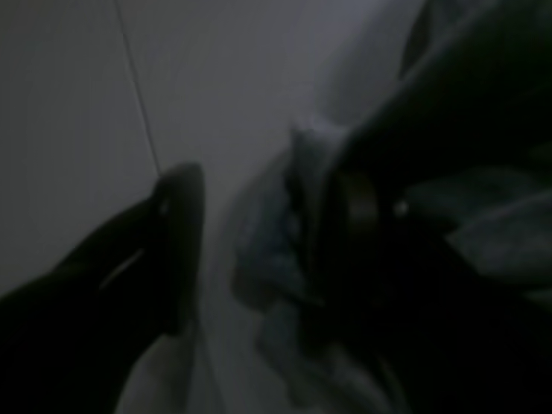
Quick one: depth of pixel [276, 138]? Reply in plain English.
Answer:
Depth: 0.143 meters.
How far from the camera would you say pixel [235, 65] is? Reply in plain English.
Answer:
That's 0.146 meters.
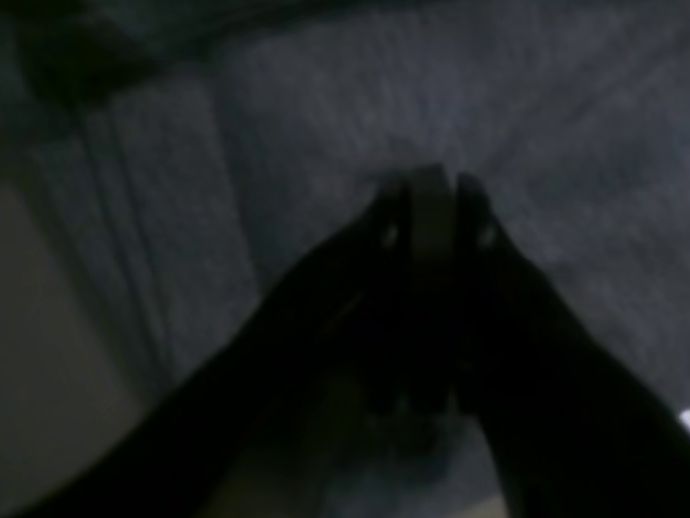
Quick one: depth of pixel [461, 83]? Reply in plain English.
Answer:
Depth: 0.138 meters.
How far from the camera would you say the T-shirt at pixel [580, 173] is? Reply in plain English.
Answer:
That's 0.138 meters.
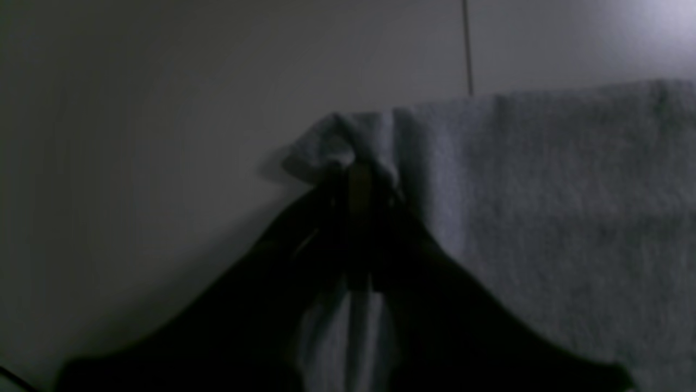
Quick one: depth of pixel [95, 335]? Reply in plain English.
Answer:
Depth: 0.126 meters.
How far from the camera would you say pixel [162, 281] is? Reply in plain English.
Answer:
That's 0.125 meters.
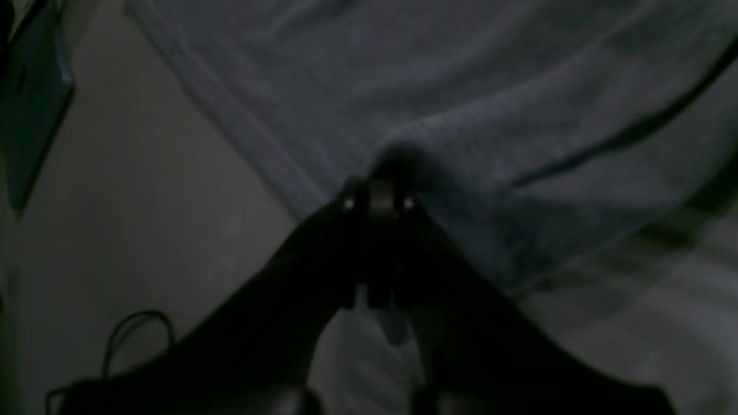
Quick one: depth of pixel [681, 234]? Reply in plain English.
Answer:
Depth: 0.125 meters.
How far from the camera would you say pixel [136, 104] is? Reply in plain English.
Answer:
That's 0.284 meters.
